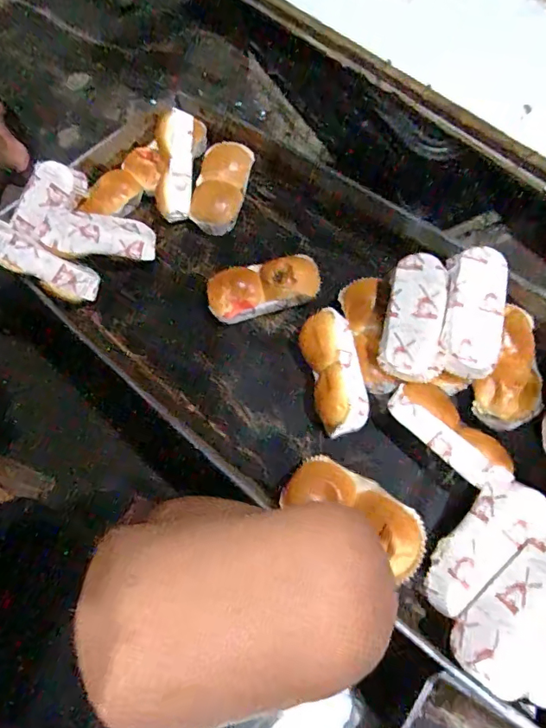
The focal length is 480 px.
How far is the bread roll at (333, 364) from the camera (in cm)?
54.9
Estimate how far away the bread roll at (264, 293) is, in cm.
62.1
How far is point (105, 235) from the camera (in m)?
0.617
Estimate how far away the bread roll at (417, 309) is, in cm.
53.3
